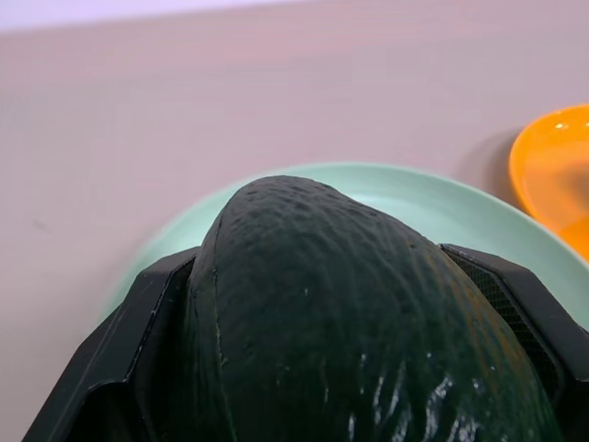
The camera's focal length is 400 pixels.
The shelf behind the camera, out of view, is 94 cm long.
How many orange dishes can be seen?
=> Just one.
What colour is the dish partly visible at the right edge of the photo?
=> The dish at the right edge is bright orange.
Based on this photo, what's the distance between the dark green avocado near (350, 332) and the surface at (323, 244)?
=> 0.7 inches
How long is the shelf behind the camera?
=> The shelf behind the camera is 94 cm long.
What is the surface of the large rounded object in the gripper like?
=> It is wrinkled and bumpy, with shiny highlights in places.
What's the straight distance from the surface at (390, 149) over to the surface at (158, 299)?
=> 7.8 inches
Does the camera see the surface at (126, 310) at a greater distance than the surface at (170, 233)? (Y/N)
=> N
